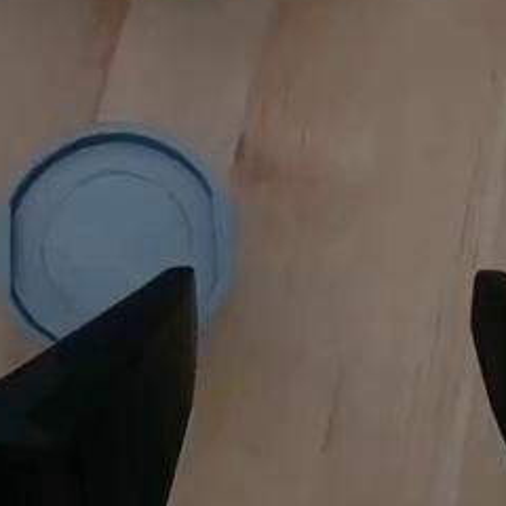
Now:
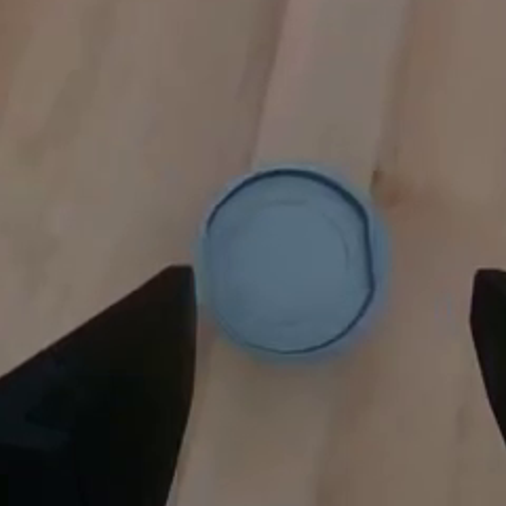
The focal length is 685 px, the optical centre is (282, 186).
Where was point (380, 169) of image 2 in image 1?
[245, 137]
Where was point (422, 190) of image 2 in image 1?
[295, 164]
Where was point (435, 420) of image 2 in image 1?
[301, 428]
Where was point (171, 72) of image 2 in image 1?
[2, 20]
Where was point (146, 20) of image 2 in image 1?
out of view
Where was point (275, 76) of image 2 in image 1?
[126, 29]
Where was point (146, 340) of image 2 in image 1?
on the gripper
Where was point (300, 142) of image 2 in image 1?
[153, 105]
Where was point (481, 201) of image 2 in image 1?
[364, 177]
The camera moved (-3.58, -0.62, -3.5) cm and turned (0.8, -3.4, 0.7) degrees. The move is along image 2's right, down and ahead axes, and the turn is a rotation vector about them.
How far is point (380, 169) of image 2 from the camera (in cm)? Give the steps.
Same point in image 1: (245, 137)
Lens distortion: small
Without the rotation = (245, 137) rotated by (-0.8, 3.4, -0.7) degrees = (285, 147)
Parallax in x = 285 − 380 = -95 px
Pixels from centre = 285 − 282 = 3 px
Depth = (focal length × move right − pixels from centre × move ahead) / parallax = (685 × (-3.58) − 3 × (-3.5)) / (-95) = (-2452.3 − (-10.5)) / (-95) = -2441.8 / (-95) = 25.7 cm
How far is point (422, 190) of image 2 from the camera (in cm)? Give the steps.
Same point in image 1: (295, 164)
Lens distortion: small
Without the rotation = (295, 164) rotated by (-0.8, 3.4, -0.7) degrees = (336, 173)
Parallax in x = 336 − 422 = -86 px
Pixels from centre = 336 − 282 = 54 px
Depth = (focal length × move right − pixels from centre × move ahead) / parallax = (685 × (-3.58) − 54 × (-3.5)) / (-86) = (-2452.3 − (-189)) / (-86) = -2263.3 / (-86) = 26.3 cm
